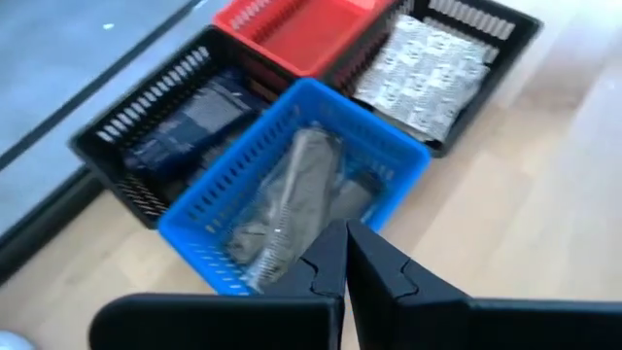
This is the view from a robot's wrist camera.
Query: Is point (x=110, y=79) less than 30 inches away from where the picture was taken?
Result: No.
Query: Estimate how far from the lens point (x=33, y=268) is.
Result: 253 millimetres from the camera.
